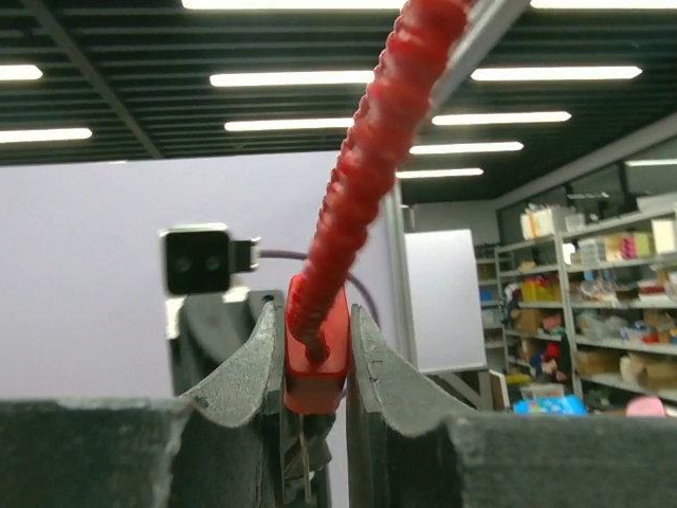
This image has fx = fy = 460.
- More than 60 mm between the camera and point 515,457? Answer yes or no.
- no
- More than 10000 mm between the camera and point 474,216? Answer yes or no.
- no
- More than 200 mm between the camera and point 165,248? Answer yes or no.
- yes
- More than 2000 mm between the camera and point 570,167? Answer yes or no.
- yes
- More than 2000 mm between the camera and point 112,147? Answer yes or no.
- yes
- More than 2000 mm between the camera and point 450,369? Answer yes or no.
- yes
